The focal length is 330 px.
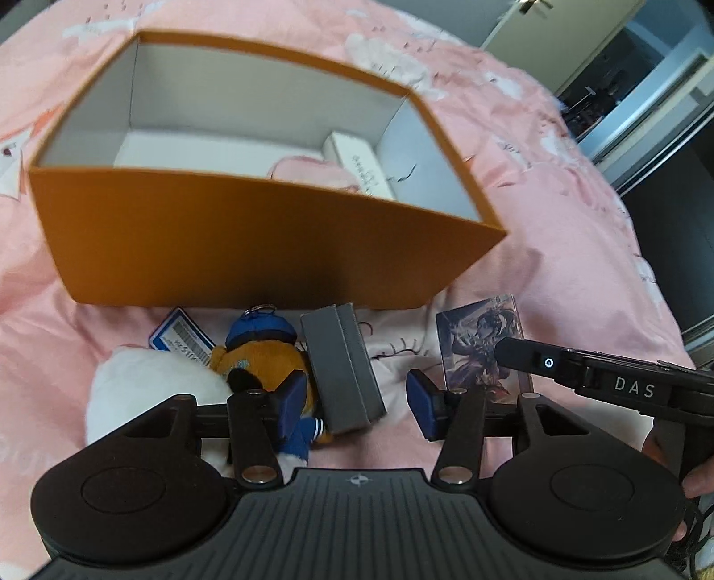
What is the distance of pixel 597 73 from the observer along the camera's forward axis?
8.726 feet

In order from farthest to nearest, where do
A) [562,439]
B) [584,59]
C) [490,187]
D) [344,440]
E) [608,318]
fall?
1. [584,59]
2. [490,187]
3. [608,318]
4. [344,440]
5. [562,439]

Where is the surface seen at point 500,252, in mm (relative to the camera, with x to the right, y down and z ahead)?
(133, -41, 287)

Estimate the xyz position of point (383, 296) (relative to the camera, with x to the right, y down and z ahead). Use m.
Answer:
(0.021, 0.000, 0.265)

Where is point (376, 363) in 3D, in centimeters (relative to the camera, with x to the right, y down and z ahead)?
(1.6, 5.8, 28.1)

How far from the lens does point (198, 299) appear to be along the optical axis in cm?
20.3

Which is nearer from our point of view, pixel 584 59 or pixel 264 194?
pixel 264 194

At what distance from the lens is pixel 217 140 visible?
0.302 m

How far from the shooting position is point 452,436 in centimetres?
7.4

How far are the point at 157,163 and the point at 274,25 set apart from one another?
0.260 metres

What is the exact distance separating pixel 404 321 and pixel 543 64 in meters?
2.450

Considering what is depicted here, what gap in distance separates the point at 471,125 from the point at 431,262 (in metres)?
0.327

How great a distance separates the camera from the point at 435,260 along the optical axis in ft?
0.764

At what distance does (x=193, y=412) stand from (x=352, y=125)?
35.3cm

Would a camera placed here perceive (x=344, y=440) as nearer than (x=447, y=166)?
Yes

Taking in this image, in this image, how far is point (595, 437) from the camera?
0.060 metres

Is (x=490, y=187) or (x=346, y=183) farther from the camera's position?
(x=490, y=187)

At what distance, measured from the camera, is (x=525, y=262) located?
27.1 cm

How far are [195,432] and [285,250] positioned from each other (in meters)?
0.121

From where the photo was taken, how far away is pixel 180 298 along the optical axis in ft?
0.642

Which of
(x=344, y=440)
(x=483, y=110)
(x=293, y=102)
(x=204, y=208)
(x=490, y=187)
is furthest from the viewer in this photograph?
(x=483, y=110)

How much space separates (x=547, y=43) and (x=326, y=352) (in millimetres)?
2483

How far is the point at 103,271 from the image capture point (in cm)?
14.9
